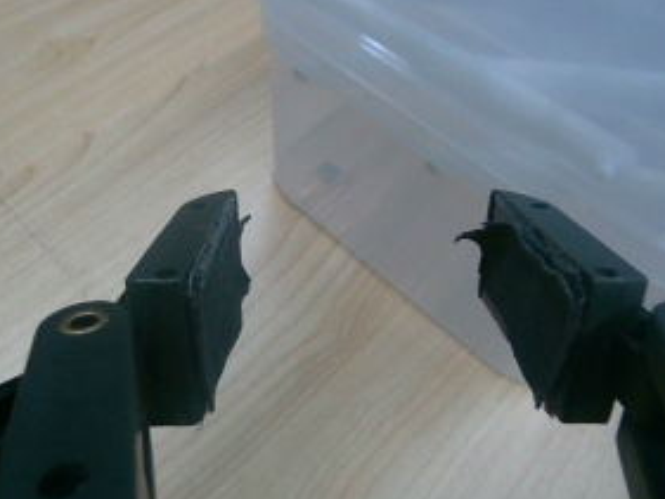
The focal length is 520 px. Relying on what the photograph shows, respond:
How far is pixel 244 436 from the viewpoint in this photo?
0.20 meters

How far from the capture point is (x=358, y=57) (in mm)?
159

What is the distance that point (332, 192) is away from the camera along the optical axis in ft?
0.74

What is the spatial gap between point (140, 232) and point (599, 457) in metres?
0.22

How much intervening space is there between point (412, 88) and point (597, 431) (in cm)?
16.3

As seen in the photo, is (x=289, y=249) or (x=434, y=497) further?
(x=289, y=249)

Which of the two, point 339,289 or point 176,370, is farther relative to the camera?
point 339,289

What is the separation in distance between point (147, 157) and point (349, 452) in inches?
6.85

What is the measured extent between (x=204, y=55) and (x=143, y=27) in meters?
0.05

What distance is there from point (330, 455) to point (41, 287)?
14.4 centimetres

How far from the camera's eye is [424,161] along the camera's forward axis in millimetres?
171

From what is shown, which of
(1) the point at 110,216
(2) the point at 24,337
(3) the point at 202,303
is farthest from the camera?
(1) the point at 110,216

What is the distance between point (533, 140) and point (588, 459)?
142mm

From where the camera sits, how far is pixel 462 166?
0.15 metres

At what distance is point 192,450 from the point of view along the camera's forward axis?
0.644 ft

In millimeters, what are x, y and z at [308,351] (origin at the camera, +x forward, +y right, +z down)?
(220, -10, 43)

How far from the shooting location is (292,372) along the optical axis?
215mm

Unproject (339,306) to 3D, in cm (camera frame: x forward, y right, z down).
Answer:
(23.2, 0.3, 2.5)

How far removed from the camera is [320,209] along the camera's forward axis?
0.24 m

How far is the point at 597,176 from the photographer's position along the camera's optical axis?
134 millimetres

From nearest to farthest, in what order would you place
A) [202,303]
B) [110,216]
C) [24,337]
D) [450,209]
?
[202,303], [450,209], [24,337], [110,216]

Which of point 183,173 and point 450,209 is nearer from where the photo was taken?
point 450,209

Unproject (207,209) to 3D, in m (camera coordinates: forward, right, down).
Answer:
(0.100, -0.025, -0.008)
